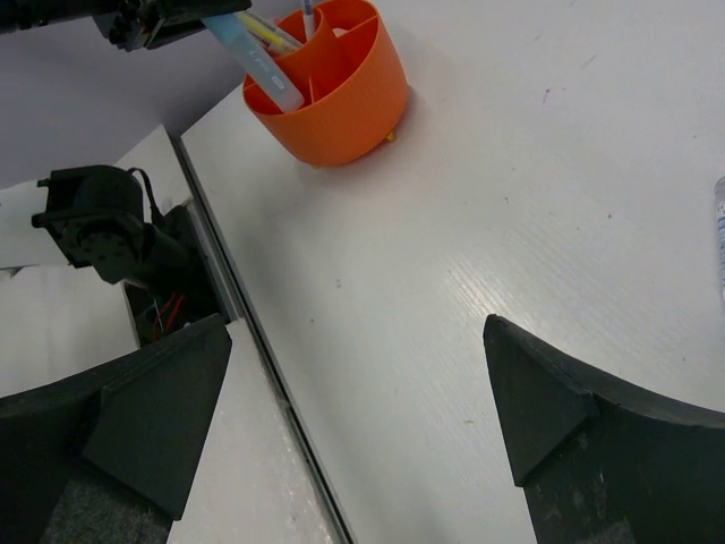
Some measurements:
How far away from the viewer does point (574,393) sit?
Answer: Maybe 8.3 centimetres.
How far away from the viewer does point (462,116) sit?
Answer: Maybe 42.3 centimetres.
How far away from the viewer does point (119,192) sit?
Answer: Maybe 39.1 centimetres.
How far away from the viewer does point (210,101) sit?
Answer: Maybe 66.7 centimetres.
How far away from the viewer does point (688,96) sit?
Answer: Maybe 33.4 centimetres.
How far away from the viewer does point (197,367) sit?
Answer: Maybe 12.3 centimetres.
